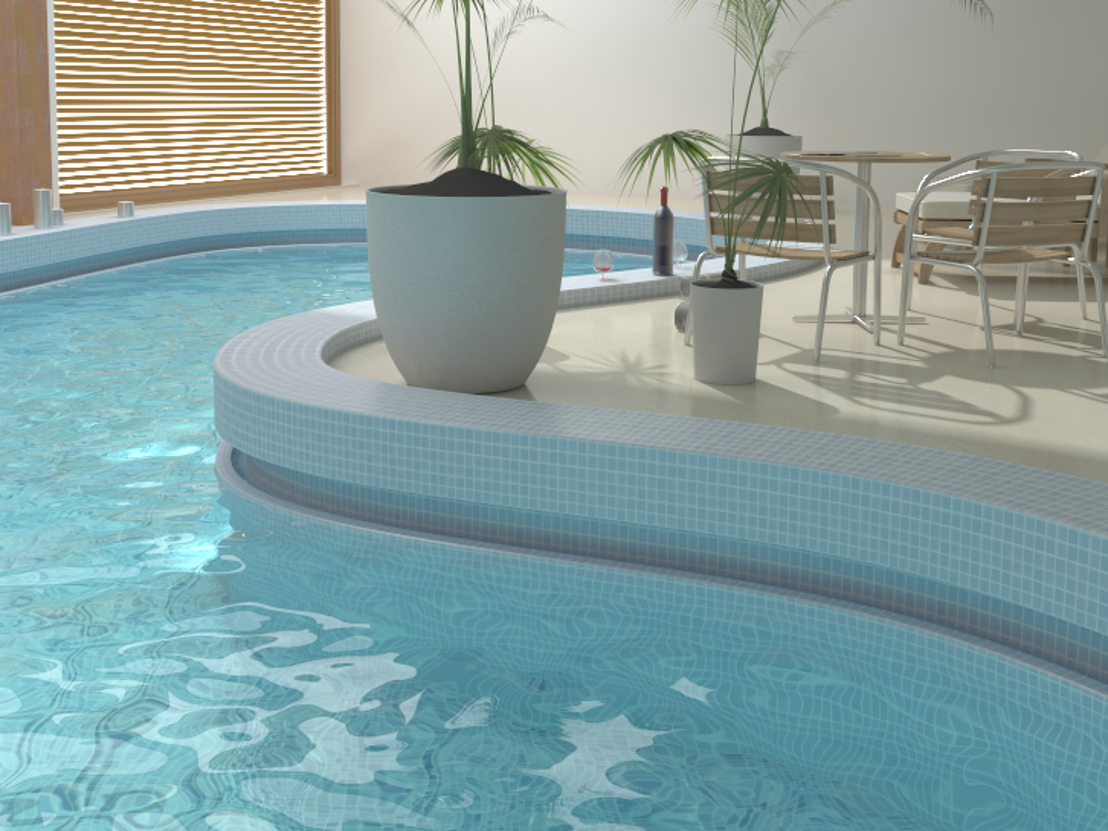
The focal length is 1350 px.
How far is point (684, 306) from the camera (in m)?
5.59
